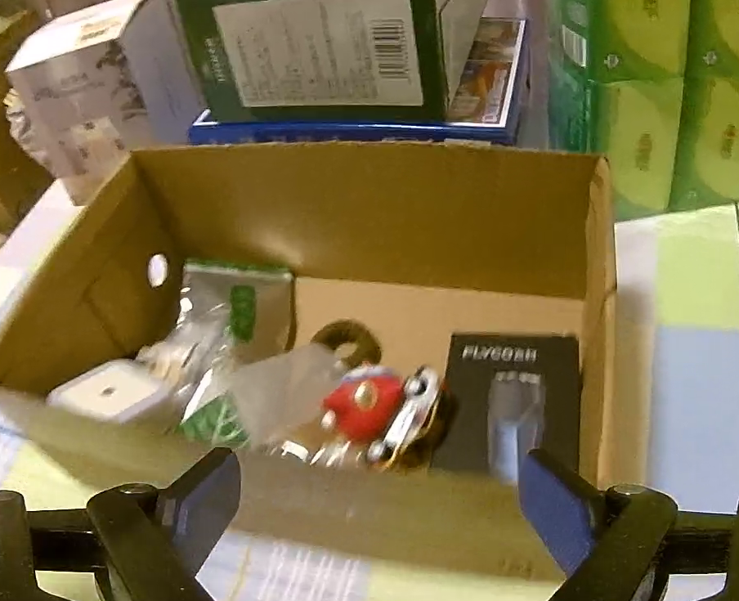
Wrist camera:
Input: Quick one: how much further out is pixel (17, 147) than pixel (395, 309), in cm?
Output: 70.2 centimetres
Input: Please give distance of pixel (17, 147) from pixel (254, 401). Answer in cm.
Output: 111.6 centimetres
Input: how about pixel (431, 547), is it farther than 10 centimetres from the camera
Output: Yes
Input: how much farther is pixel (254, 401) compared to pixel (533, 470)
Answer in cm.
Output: 25.2 centimetres
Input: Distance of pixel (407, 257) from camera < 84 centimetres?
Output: Yes
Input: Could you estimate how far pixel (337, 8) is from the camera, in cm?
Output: 38.9 centimetres
